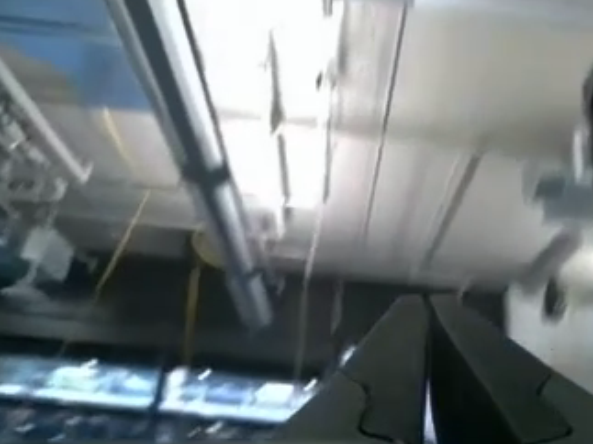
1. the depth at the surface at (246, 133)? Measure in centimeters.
Depth: 306.2 cm.
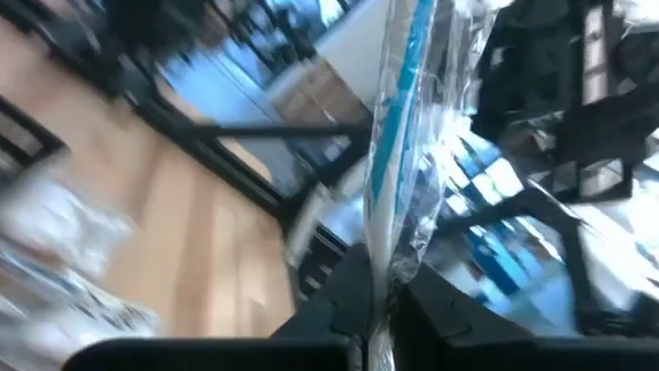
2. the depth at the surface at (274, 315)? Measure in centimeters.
Depth: 47.8 cm.
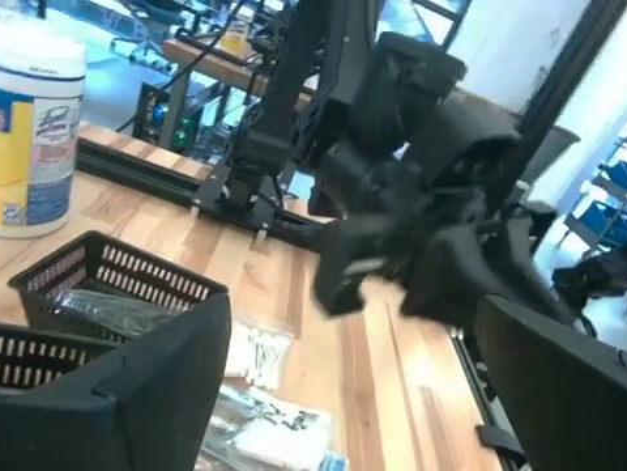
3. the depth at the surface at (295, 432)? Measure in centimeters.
Depth: 33.7 cm.
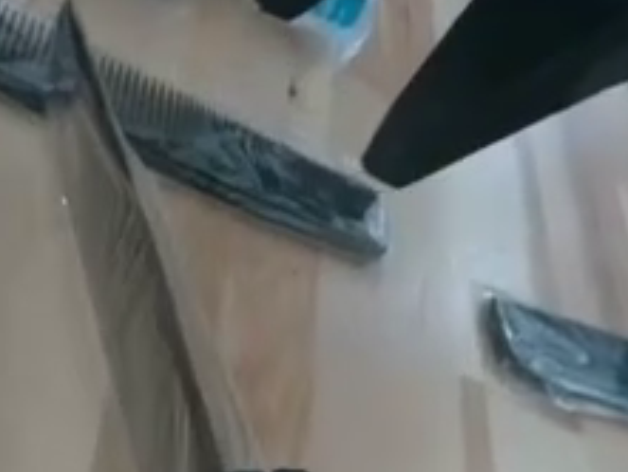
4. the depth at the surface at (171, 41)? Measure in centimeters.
Depth: 25.6 cm.
